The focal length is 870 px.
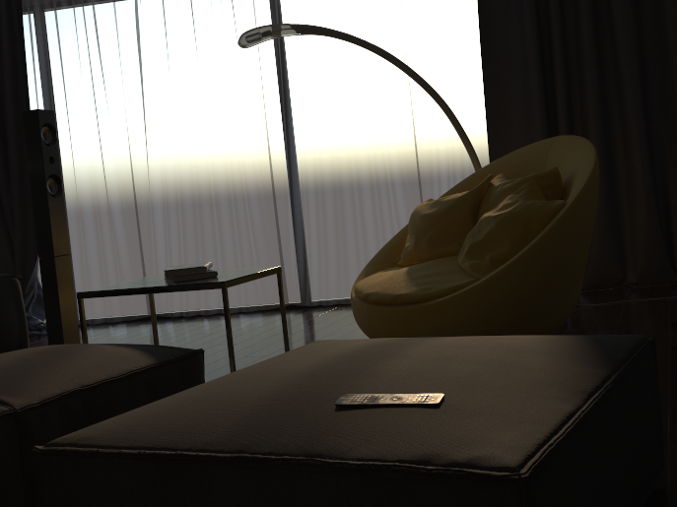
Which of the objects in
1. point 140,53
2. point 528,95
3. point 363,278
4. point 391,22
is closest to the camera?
point 363,278

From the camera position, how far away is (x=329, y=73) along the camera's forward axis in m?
6.26

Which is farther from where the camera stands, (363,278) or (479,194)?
(363,278)

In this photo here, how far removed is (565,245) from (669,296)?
2.02m

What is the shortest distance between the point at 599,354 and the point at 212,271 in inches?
67.5

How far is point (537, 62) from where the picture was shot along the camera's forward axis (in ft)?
17.9

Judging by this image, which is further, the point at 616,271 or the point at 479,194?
the point at 616,271

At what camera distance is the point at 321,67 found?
630 cm

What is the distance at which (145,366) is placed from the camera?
2605 millimetres

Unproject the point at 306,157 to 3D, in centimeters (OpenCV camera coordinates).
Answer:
(-23, -71, 638)

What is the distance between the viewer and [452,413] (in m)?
1.57

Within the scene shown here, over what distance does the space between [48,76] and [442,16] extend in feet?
10.2

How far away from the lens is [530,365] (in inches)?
72.6

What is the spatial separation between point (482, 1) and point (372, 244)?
74.6 inches

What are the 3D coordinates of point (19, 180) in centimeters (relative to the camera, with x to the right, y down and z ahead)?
(-238, -56, 685)

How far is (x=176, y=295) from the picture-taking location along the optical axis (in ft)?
22.2

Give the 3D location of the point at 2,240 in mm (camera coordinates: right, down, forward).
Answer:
(-2537, -108, 6978)

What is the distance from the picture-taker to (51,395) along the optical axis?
2.34 m

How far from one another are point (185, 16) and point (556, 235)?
4.11 meters

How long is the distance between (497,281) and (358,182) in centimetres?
299

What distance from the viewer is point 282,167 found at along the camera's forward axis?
6.48m

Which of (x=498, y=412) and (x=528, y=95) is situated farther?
(x=528, y=95)

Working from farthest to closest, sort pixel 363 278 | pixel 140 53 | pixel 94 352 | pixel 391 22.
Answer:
1. pixel 140 53
2. pixel 391 22
3. pixel 363 278
4. pixel 94 352
